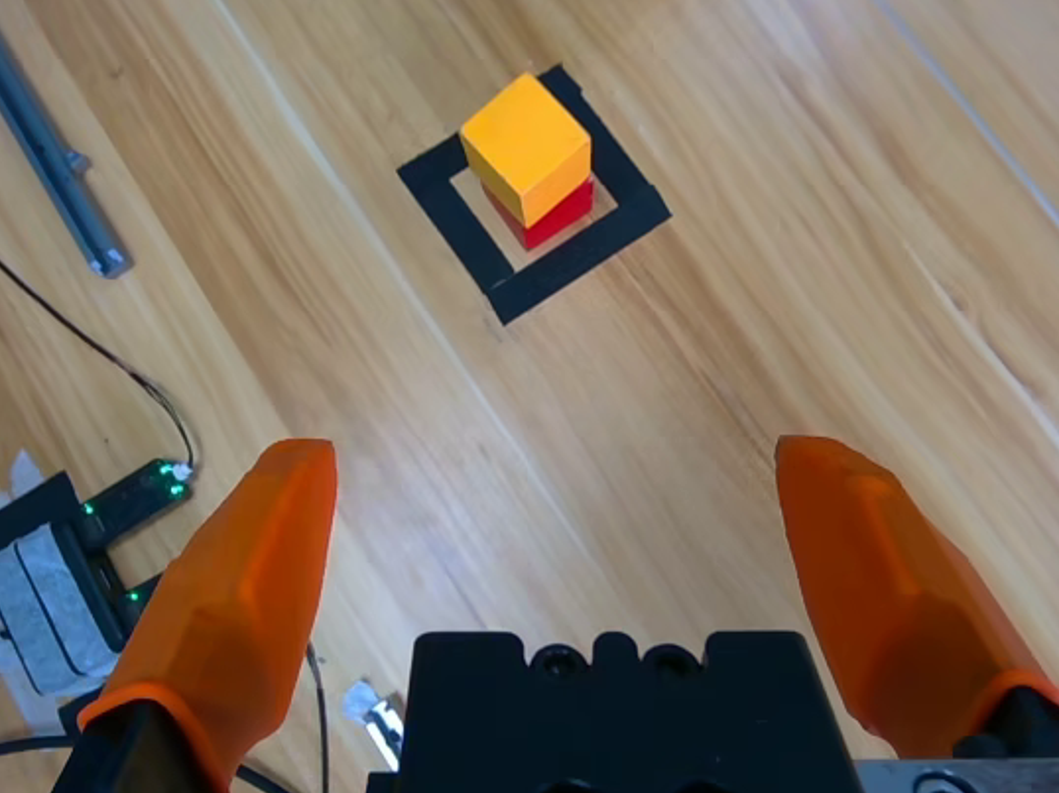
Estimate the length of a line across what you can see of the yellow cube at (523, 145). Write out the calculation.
True size ≈ 5.0 cm
Opposite edges: (487, 103), (565, 193)
Size in pixels = √((565 − 487)² + (193 − 103)²) = 119 px
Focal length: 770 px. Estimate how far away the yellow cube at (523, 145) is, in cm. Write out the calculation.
Depth = focal length × true size / size in pixels = 770 × 5.0 / 119 = 32.4 cm
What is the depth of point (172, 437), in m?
0.391
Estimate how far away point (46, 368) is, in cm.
39.9
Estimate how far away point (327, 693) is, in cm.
37.1
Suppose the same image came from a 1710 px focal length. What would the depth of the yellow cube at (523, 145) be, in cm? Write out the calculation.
Depth = focal length × true size / size in pixels = 1710 × 5.0 / 119 = 71.8 cm
